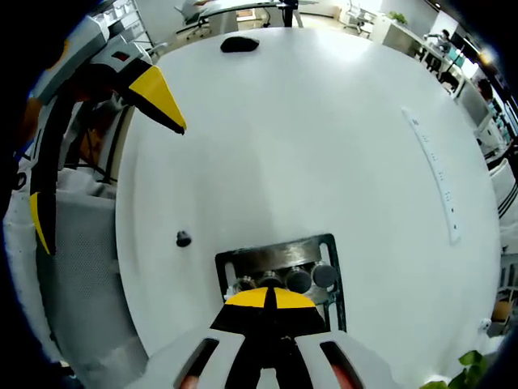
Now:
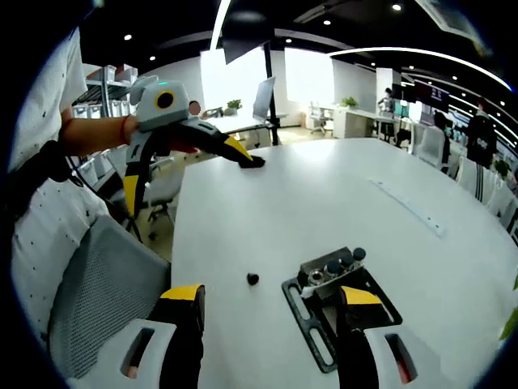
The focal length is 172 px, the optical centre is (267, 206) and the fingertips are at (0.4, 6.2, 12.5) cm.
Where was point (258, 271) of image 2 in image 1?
[192, 234]
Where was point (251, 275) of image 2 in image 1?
[182, 238]
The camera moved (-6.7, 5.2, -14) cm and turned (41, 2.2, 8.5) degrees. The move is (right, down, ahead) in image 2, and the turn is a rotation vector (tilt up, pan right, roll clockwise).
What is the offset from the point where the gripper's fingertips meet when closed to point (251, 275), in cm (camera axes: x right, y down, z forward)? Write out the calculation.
Match in image 1: (182, 238)
Lens distortion: small
Without the rotation = (182, 238) rotated by (-41, -2.2, -8.5) degrees = (137, 455)
Shift in y = 455 − 275 = 180 px
Pixels from centre = 455 − 206 = 249 px
Depth = (focal length × move down − pixels from centre × move ahead) ÷ shift = (172 × 5.2 − 249 × (-14)) ÷ 180 = (894.4 − (-3486)) ÷ 180 = 4380.4 ÷ 180 = 24.3 cm
Right of the camera ≈ -2.3 cm
Down from the camera ≈ 10.4 cm
Offset = (right, down, depth) − fingertips = (-2.3, 10.4, 24.3) − (0.4, 6.2, 12.5) = (-2.7, 4.2, 11.8) cm
Would the fingertips close on that exact spot? no
